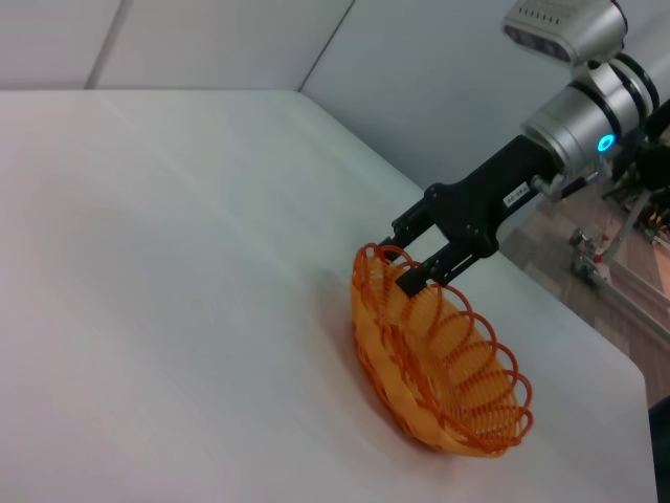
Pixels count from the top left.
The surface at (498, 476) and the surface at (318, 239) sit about 23.9 centimetres from each other.
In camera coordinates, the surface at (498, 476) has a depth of 43.9 centimetres.
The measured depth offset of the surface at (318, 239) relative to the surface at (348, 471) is 19.8 centimetres.
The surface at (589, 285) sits 273.4 centimetres from the camera.
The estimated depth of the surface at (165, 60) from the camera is 60.6 centimetres.
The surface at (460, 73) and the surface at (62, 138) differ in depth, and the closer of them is the surface at (62, 138).
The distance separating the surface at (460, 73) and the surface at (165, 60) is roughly 36.8 centimetres.
